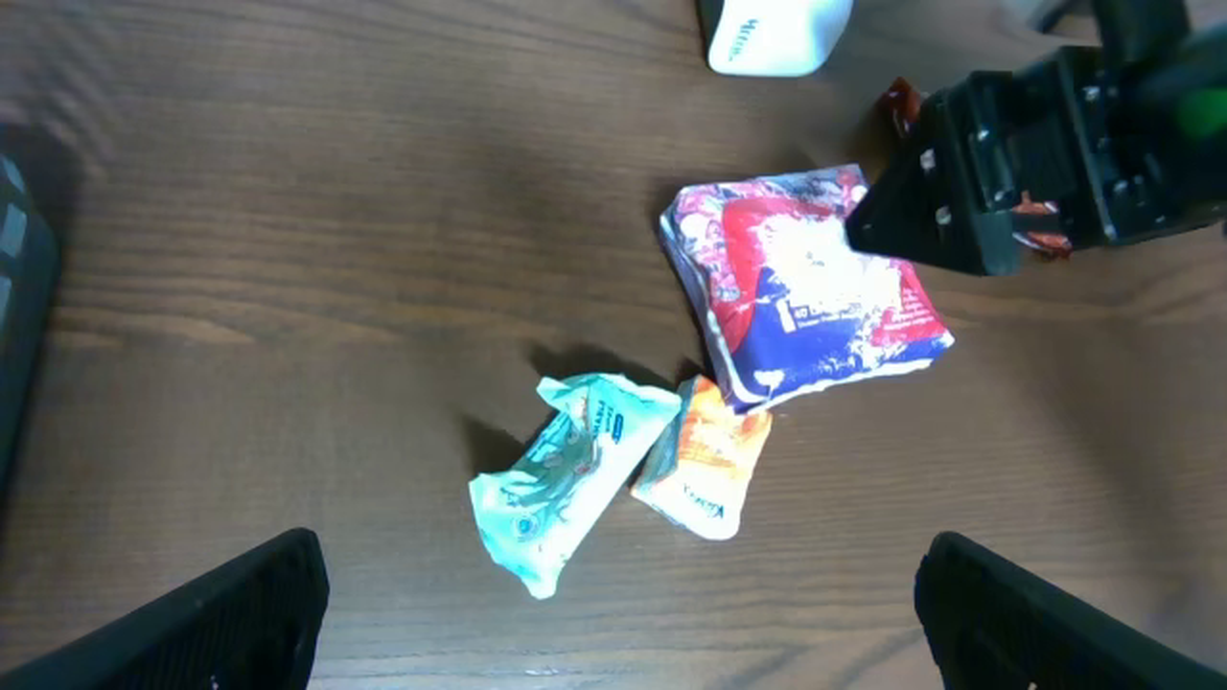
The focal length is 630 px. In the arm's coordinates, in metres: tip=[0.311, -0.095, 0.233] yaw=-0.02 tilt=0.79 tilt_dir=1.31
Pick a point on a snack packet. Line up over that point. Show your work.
Snack packet: at (539, 501)
Going straight down, the gripper lands at: (511, 547)
Error right in the picture: about 0.012 m
Error up in the picture: about 0.021 m
Picture right, in the arm's axes = (cos(yaw), sin(yaw)) = (cos(-0.02), sin(-0.02)) = (1.000, -0.020)
Picture up, in the arm's axes = (-sin(yaw), cos(yaw)) = (0.020, 1.000)
Move = error right * picture right + error up * picture up = 0.012 * (1.000, -0.020) + 0.021 * (0.020, 1.000) = (0.012, 0.021) m
New position = tip + move = (0.311, -0.095) + (0.012, 0.021) = (0.323, -0.074) m
Length of the move = sqrt(0.012^2 + 0.021^2) = 0.024 m
Already lined up (within 0.02 m)? 0.024 >= 0.02, so no
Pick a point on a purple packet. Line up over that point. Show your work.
Purple packet: at (815, 313)
Going straight down, the gripper lands at: (511, 547)
Error right in the picture: about 0.148 m
Error up in the picture: about 0.118 m
Picture right, in the arm's axes = (cos(yaw), sin(yaw)) = (cos(-0.02), sin(-0.02)) = (1.000, -0.020)
Picture up, in the arm's axes = (-sin(yaw), cos(yaw)) = (0.020, 1.000)
Move = error right * picture right + error up * picture up = 0.148 * (1.000, -0.020) + 0.118 * (0.020, 1.000) = (0.150, 0.115) m
New position = tip + move = (0.311, -0.095) + (0.150, 0.115) = (0.461, 0.020) m
Length of the move = sqrt(0.150^2 + 0.115^2) = 0.189 m
Already lined up (within 0.02 m)? 0.189 >= 0.02, so no
